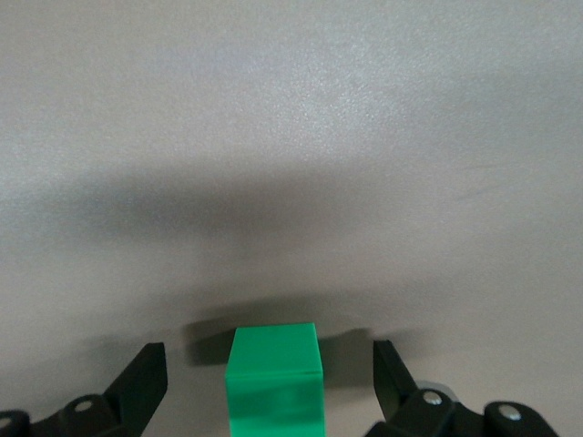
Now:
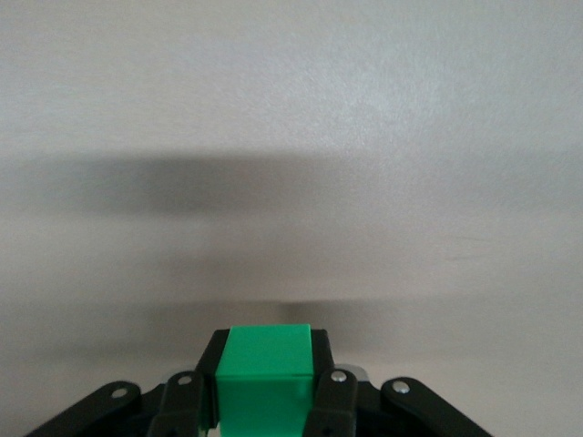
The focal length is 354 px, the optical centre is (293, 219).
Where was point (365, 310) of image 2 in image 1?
[372, 286]
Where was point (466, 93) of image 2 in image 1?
out of view
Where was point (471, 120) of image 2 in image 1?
[443, 17]
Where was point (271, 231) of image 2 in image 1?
[233, 216]
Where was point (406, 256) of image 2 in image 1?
[405, 207]
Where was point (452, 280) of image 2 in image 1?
[469, 225]
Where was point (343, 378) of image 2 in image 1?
on the gripper
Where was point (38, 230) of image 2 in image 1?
out of view
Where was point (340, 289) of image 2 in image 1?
[334, 268]
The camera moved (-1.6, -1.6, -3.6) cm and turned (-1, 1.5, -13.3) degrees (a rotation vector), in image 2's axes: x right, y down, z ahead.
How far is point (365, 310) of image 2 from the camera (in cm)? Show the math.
Same point in image 1: (372, 286)
Lens distortion: small
Corrected for the turn = (372, 286) rotated by (1, -1.5, 13.3) degrees = (346, 295)
Shift in x = 346 - 365 = -19 px
Pixels from centre = 346 - 293 = 53 px
Depth = (focal length * move right - pixels from centre * move ahead) / shift = (354 * (-1.6) - 53 * (-3.6)) / (-19) = (-566.4 - (-190.8)) / (-19) = -375.6 / (-19) = 19.8 cm
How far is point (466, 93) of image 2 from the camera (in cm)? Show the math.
Same point in image 1: out of view, so can't triangulate
Estimated depth: about 16.5 cm
